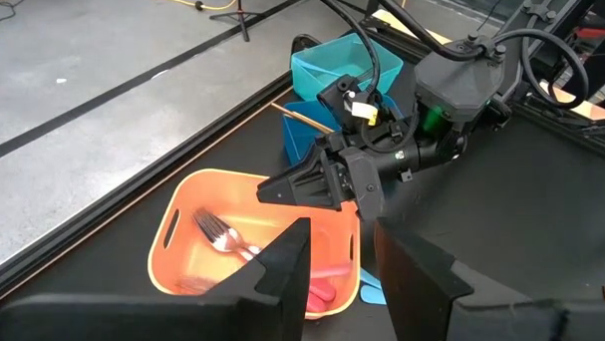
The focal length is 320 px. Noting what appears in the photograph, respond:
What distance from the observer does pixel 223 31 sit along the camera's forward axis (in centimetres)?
222.4

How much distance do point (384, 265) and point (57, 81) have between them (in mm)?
2191

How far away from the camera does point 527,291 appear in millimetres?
409

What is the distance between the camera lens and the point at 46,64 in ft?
6.007

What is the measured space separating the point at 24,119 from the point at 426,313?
2.050 metres

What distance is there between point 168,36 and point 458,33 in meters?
2.269

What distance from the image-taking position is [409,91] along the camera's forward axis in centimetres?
65.3

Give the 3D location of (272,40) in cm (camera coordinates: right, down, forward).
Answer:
(-20.3, -89.0, 222.0)

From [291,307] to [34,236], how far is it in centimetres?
156.1

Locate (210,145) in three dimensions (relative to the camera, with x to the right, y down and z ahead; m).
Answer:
(-0.142, -0.040, 0.508)

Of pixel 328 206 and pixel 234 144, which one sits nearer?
pixel 328 206

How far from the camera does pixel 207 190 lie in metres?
0.394

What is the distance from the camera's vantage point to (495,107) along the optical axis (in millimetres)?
291

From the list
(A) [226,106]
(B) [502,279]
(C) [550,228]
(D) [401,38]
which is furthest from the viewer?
(A) [226,106]

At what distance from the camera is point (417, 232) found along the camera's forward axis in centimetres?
44.8

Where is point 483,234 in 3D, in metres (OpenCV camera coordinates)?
(0.263, 0.093, 0.456)

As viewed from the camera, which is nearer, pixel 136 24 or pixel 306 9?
pixel 136 24

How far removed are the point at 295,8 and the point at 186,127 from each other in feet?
4.888

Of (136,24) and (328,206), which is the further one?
(136,24)

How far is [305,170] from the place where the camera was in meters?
0.295

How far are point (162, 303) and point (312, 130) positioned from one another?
497 millimetres

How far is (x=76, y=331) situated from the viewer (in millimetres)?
36

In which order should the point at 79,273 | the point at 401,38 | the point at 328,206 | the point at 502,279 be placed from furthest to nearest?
1. the point at 401,38
2. the point at 502,279
3. the point at 79,273
4. the point at 328,206
